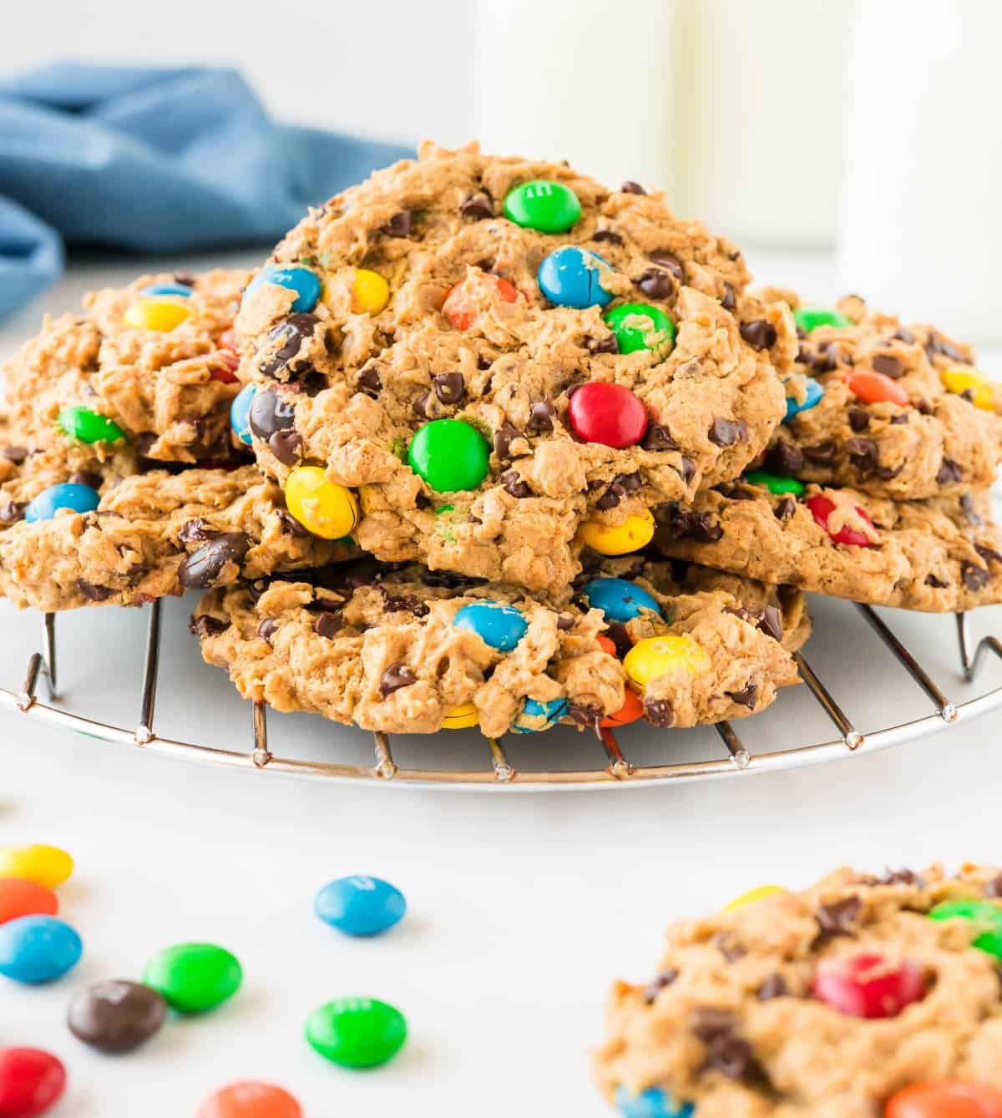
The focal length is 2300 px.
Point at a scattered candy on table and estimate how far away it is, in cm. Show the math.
Location: (356, 1032)
Opposite edges: (306, 1029), (406, 1033)
Size in pixels = √((406 - 306)² + (1033 - 1029)²) = 100 px
Real size ≈ 1.3 cm
Depth = focal length · real size / size in pixels = 2300 · 1.3 / 100 = 29.9 cm
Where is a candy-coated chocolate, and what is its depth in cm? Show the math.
Location: (867, 985)
Opposite edges: (813, 982), (925, 989)
Size in pixels = √((925 - 813)² + (989 - 982)²) = 112 px
Real size ≈ 1.4 cm
Depth = focal length · real size / size in pixels = 2300 · 1.4 / 112 = 28.8 cm
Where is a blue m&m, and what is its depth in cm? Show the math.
Location: (360, 904)
Opposite edges: (313, 903), (406, 907)
Size in pixels = √((406 - 313)² + (907 - 903)²) = 93 px
Real size ≈ 1.3 cm
Depth = focal length · real size / size in pixels = 2300 · 1.3 / 93 = 32.2 cm
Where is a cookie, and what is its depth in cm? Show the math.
Location: (506, 649)
Opposite edges: (201, 644), (791, 649)
Size in pixels = √((791 - 201)² + (649 - 644)²) = 590 px
Real size ≈ 9.1 cm
Depth = focal length · real size / size in pixels = 2300 · 9.1 / 590 = 35.5 cm
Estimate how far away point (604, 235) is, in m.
0.386
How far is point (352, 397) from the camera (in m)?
0.365
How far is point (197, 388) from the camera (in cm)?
38.2
